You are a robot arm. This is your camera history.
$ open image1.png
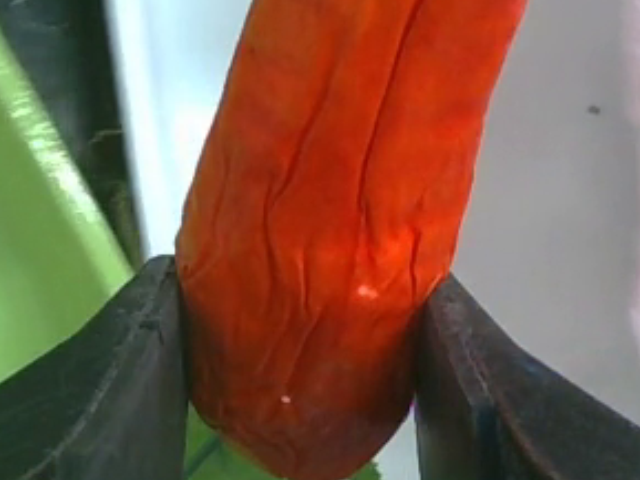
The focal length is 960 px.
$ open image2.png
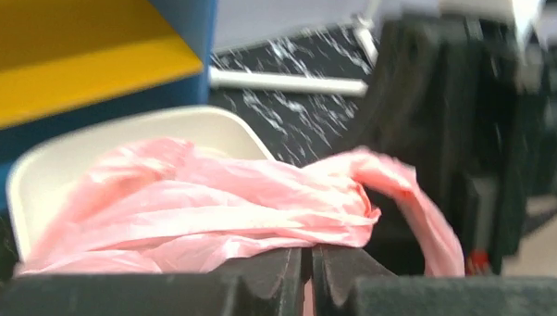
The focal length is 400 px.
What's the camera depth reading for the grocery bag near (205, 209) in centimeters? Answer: 10 centimeters
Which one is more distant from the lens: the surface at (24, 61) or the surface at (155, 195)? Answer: the surface at (24, 61)
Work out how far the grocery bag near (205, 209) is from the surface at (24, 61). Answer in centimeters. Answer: 44 centimeters
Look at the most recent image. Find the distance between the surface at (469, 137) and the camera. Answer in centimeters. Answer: 13 centimeters
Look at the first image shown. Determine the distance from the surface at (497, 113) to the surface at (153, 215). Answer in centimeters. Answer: 18 centimeters
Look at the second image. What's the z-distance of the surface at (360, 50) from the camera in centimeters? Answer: 87 centimeters
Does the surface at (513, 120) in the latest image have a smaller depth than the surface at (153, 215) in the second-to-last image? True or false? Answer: true
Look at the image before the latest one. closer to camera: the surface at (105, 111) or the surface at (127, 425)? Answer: the surface at (127, 425)
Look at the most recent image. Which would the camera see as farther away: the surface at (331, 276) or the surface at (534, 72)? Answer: the surface at (534, 72)
